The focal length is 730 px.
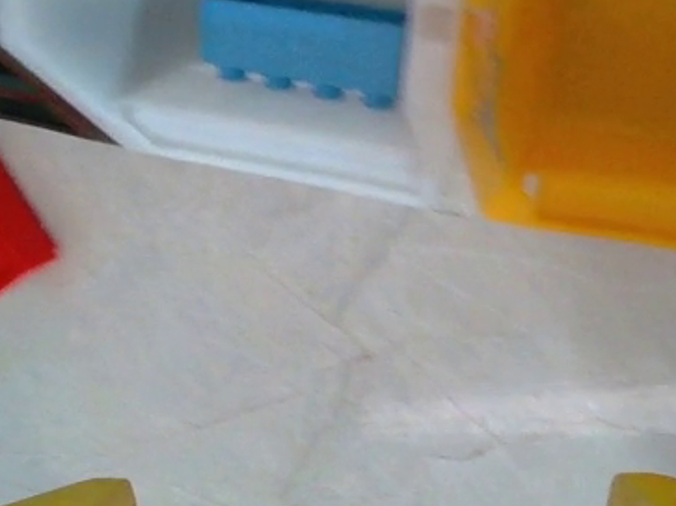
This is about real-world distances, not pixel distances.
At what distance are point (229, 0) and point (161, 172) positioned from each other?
0.094m

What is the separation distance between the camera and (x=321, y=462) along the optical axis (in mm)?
302

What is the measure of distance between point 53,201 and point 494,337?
19.2 cm

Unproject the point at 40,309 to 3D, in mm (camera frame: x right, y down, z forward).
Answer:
(-137, 26, 340)

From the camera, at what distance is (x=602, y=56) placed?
20.1cm

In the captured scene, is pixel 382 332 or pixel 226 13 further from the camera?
pixel 382 332

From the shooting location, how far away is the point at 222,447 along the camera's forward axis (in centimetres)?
32.3

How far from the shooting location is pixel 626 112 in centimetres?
20.3

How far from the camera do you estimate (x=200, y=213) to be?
283mm

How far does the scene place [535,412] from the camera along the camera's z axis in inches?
9.99

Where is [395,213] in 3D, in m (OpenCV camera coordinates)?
(0.020, -0.014, 0.248)

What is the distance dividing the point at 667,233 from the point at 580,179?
0.085ft

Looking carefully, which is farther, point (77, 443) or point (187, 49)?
point (77, 443)

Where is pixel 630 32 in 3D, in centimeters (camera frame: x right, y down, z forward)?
(8.0, -6.0, 19.6)

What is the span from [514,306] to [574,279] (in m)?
0.022

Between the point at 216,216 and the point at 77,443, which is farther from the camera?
the point at 77,443

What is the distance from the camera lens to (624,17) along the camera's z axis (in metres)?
0.196

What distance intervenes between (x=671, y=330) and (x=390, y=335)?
95 mm

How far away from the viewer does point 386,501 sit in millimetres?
295

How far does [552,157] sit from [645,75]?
0.134 ft

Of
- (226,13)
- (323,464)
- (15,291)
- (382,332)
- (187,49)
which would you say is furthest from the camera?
(15,291)

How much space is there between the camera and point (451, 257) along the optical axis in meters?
0.246

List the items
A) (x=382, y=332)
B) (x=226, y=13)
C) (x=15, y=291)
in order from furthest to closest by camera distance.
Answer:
1. (x=15, y=291)
2. (x=382, y=332)
3. (x=226, y=13)
